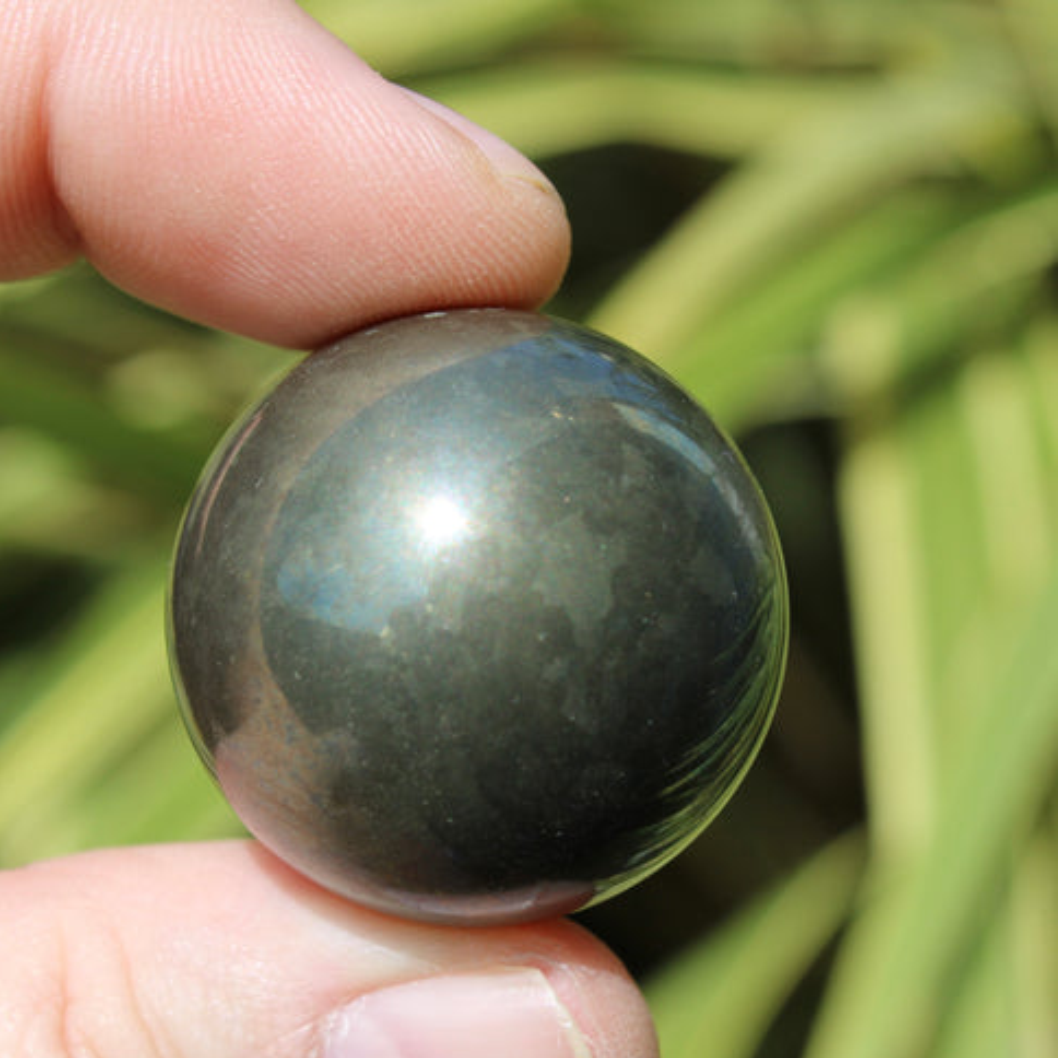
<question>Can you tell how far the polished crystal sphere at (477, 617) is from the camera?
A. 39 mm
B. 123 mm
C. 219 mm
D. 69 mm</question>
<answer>B.</answer>
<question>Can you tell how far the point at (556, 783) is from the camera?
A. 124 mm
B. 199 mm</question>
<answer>A.</answer>
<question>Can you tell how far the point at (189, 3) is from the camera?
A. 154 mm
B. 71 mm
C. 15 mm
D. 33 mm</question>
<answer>A.</answer>
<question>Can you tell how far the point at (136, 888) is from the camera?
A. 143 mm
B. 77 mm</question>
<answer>A.</answer>
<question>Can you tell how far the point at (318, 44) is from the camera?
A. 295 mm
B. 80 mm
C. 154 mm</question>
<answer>C.</answer>
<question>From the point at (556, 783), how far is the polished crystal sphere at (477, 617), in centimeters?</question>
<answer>1.1 cm</answer>
